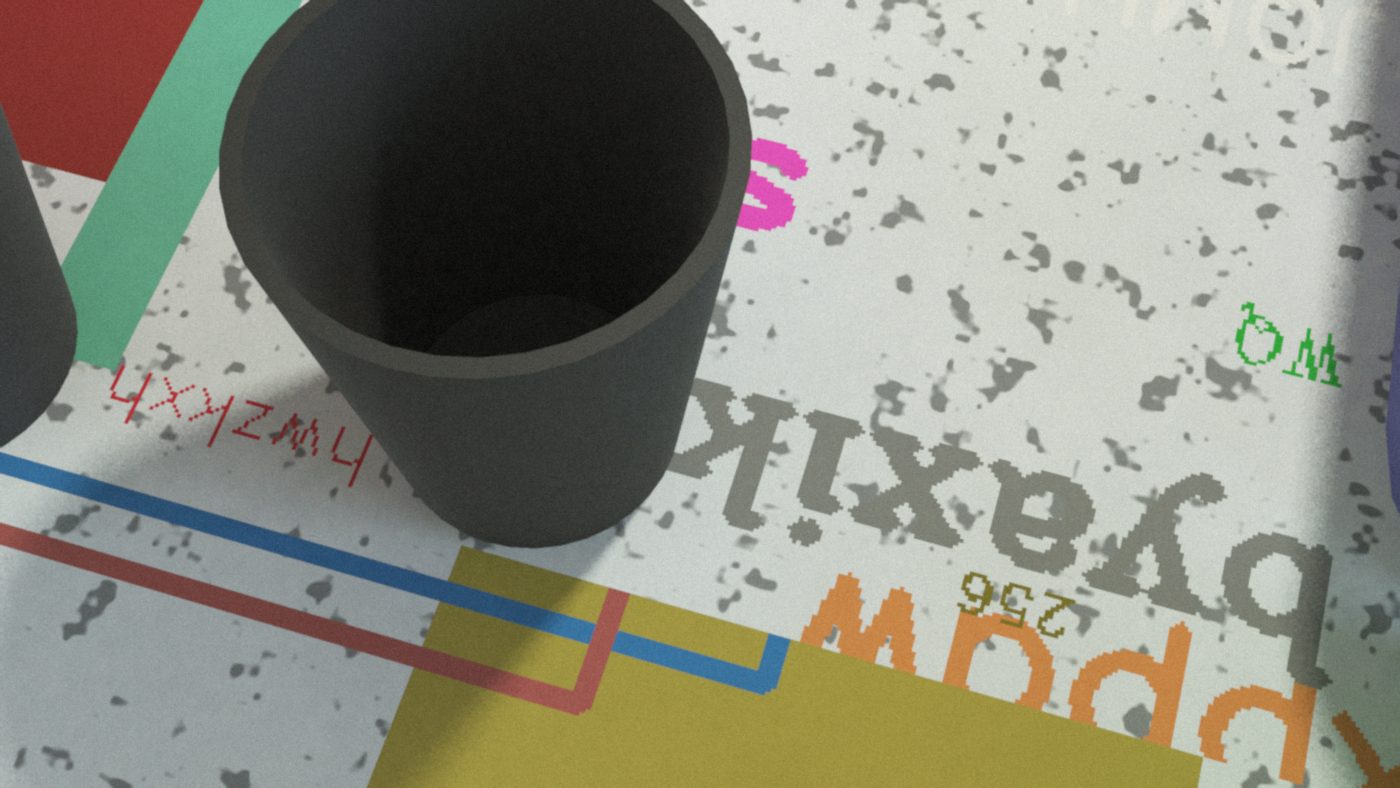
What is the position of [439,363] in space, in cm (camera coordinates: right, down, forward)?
(-3.2, -0.4, 22.6)

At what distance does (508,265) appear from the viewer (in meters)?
0.312

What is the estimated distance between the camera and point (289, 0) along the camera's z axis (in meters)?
0.355

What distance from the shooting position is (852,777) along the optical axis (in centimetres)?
28.4

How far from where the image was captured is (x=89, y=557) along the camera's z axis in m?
0.302

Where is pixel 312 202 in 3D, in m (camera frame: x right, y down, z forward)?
(-0.056, -0.028, 0.265)

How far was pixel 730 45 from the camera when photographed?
349mm

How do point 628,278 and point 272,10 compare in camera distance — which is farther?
point 272,10

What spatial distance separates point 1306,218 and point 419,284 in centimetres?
16.0

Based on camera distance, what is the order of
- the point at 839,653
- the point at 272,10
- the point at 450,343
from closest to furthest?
the point at 839,653
the point at 450,343
the point at 272,10

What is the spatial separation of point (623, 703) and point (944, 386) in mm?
79

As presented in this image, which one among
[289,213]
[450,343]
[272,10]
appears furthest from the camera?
[272,10]

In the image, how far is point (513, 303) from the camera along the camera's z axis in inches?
12.55

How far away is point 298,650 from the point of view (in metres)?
0.294

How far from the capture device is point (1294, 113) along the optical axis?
341 millimetres

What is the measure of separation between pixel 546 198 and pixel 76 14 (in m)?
0.118

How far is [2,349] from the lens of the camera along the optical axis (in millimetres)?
289

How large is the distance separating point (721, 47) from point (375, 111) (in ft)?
0.184

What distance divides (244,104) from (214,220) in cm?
9.2

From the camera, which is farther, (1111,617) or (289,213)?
(1111,617)

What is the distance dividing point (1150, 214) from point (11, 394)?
201 millimetres

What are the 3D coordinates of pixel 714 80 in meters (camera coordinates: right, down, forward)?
(0.002, -0.042, 0.246)
